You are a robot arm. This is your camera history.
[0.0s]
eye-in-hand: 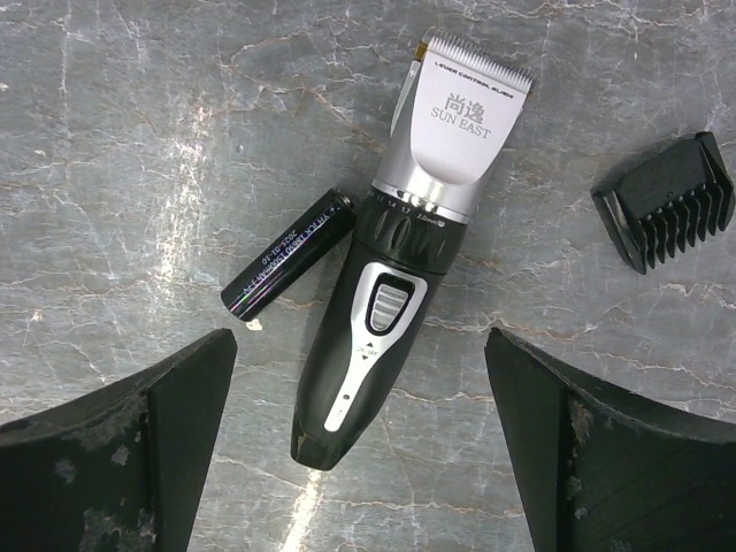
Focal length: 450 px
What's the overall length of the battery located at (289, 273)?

Roughly 67 mm

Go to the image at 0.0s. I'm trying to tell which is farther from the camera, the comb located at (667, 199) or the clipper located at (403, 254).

The comb

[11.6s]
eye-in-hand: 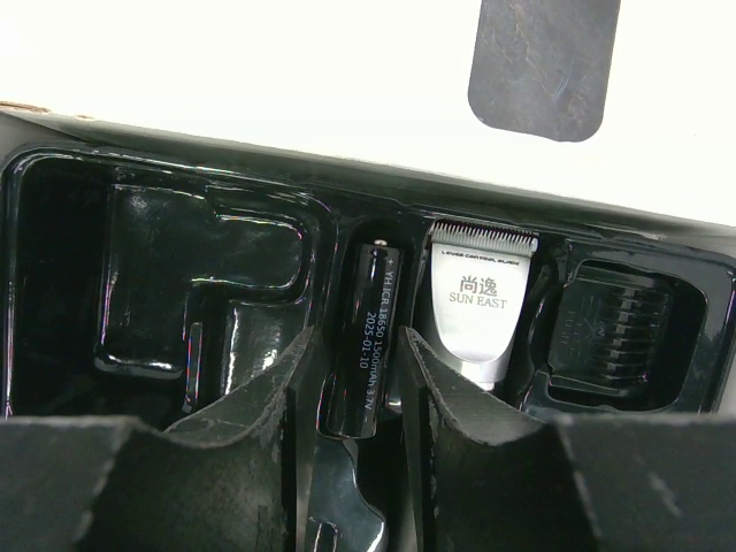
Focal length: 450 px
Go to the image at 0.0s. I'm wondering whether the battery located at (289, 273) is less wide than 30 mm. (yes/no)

Yes

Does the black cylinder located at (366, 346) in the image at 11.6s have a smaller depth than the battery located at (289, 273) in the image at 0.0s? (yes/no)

Yes

